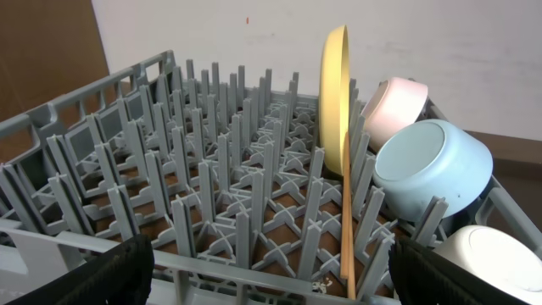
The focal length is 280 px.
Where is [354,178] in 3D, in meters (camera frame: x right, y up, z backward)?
(0.110, -0.034, -0.362)

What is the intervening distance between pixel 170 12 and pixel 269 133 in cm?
35.1

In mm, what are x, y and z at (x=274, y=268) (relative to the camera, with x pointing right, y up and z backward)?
(3, -112, -265)

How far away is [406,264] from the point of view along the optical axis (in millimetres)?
85

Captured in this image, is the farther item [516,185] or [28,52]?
[28,52]

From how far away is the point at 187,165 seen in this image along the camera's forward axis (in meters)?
0.344

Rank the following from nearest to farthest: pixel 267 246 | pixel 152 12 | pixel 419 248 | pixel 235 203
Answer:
pixel 419 248 → pixel 267 246 → pixel 235 203 → pixel 152 12

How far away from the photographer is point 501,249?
0.181 meters

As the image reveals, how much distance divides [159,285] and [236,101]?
0.415m

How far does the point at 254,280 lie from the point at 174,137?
0.211 metres

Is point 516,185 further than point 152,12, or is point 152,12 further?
point 152,12

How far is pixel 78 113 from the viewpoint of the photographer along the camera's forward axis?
38.3 centimetres

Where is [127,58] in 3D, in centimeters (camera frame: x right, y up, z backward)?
(-34.1, 22.3, -65.2)

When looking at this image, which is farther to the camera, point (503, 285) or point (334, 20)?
point (334, 20)

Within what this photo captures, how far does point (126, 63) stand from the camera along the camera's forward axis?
658 mm

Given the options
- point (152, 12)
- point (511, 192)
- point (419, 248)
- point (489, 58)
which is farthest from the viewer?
point (152, 12)

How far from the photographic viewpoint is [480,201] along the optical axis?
0.259 metres

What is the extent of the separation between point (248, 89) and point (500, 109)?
0.509 m

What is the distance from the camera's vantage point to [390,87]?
0.373 m

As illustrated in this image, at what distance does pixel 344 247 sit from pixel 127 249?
223 mm

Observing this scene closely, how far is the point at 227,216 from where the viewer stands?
314mm

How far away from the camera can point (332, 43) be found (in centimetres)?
28.7

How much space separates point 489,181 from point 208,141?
0.360 metres
